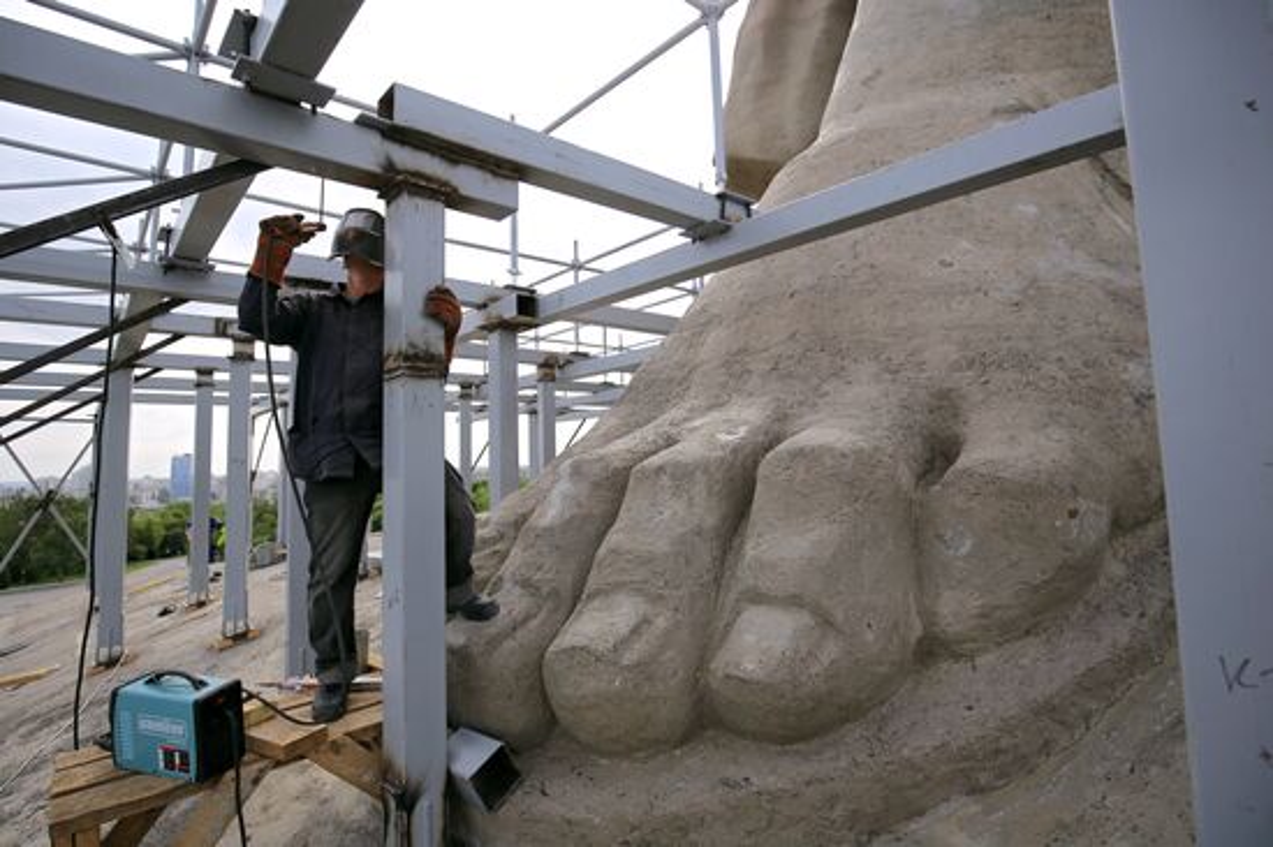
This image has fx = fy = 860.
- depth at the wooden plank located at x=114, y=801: 2.59 meters
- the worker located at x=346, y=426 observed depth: 3.05 meters
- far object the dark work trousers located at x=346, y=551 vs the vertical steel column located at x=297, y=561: the vertical steel column
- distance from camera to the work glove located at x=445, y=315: 2.92 meters
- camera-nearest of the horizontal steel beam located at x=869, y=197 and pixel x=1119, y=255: the horizontal steel beam located at x=869, y=197
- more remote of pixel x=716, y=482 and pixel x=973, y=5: pixel x=973, y=5
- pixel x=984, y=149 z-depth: 2.79 meters
